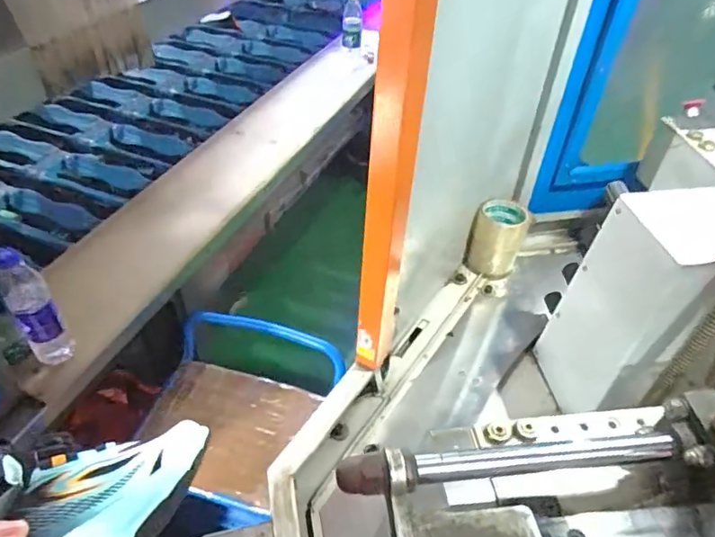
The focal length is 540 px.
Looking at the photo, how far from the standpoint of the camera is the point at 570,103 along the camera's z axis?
37.52 inches

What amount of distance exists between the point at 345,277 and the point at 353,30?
82.7 cm

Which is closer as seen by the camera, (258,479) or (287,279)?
(258,479)

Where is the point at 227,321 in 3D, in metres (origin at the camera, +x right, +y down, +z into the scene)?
(-0.280, 0.115, 1.151)

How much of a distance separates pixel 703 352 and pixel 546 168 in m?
0.502

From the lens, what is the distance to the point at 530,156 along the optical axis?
99.0cm

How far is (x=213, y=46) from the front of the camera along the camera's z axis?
1996 millimetres

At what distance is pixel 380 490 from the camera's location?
1.417 ft

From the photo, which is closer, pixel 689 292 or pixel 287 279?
pixel 689 292

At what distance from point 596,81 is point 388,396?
62.8 centimetres

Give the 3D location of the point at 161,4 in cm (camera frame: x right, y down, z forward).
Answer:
(-41.9, -56.4, 114.3)

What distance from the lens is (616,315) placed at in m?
0.757

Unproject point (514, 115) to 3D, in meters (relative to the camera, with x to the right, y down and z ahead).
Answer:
(0.281, -0.274, 0.987)

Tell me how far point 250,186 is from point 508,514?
0.971 metres

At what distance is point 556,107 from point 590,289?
34.0 centimetres

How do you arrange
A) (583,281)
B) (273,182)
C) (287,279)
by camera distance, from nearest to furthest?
(583,281), (273,182), (287,279)

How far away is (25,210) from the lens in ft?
4.380

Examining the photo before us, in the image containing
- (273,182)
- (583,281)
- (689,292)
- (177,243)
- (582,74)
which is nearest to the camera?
(689,292)

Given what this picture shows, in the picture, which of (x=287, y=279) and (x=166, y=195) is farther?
(x=287, y=279)

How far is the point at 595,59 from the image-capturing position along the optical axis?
2.952 ft

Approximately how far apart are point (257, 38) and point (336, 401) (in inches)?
67.10

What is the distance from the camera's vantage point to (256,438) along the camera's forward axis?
1.059 metres

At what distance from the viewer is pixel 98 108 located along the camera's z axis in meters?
1.703
